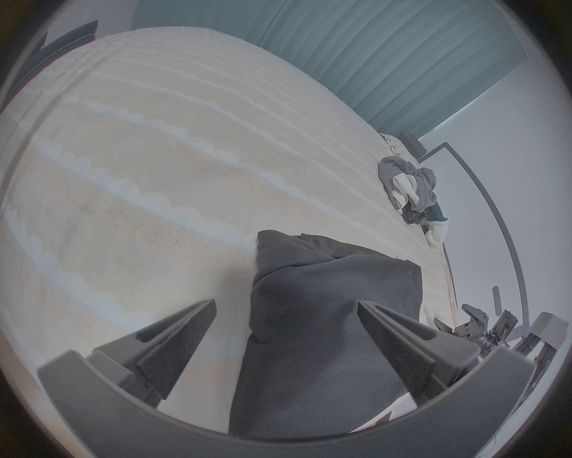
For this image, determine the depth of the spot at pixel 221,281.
3.9 inches
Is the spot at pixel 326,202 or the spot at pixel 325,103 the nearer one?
the spot at pixel 326,202
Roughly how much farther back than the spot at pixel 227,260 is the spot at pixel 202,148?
0.9 inches
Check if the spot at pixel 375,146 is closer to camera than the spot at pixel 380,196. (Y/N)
N
